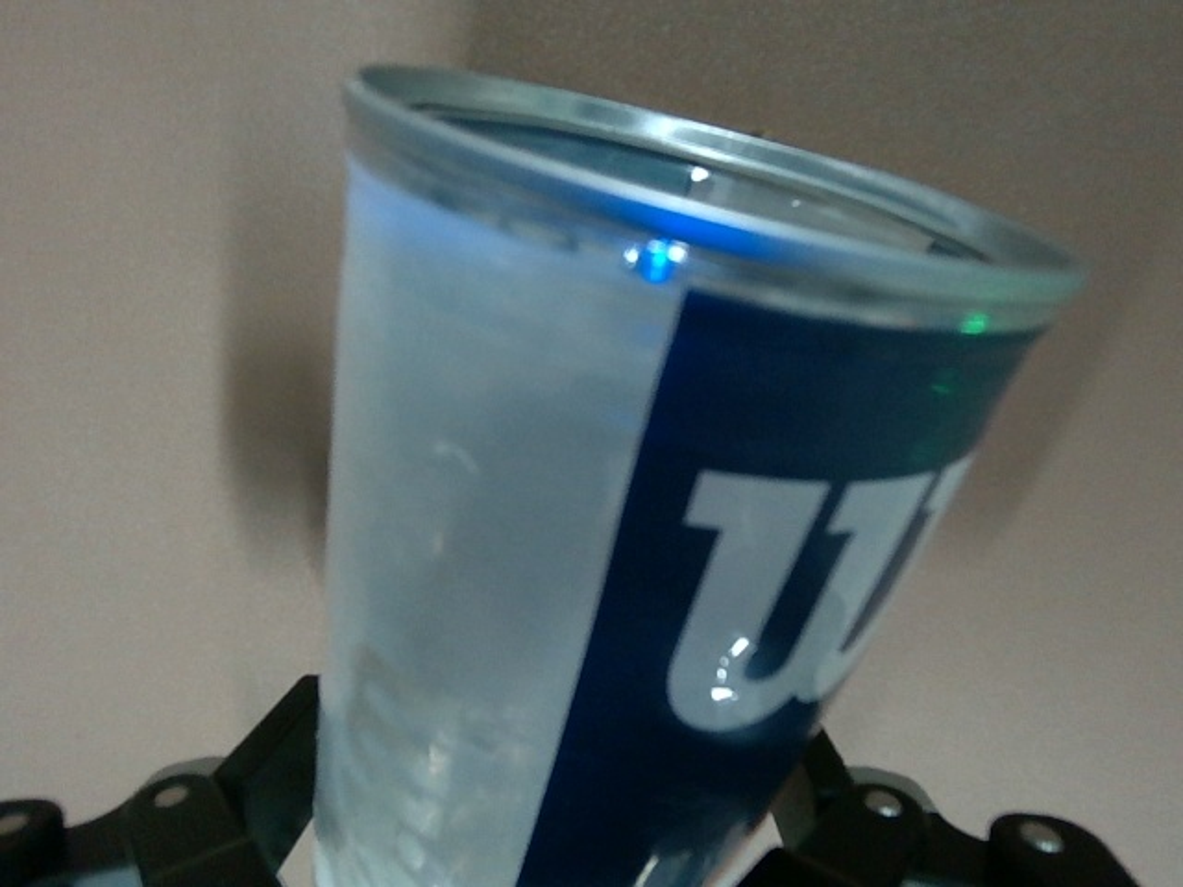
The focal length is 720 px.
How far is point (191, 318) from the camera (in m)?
0.13
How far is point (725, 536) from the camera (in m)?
0.10
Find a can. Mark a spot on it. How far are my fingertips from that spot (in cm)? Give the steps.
Where the fingertips would meet: at (552, 722), depth ≈ 16.4 cm
Can: at (675, 370), depth ≈ 8.7 cm
Forward = object depth − fingertip depth = 8.7 − 16.4 = -7.7 cm
Right of the fingertips ≈ 2.0 cm
Down from the fingertips ≈ -7.2 cm
Straight-line distance = √(forward² + right² + down²) = √((-7.7)² + 2.0² + (-7.2)²) = 10.7 cm
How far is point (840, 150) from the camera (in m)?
0.11
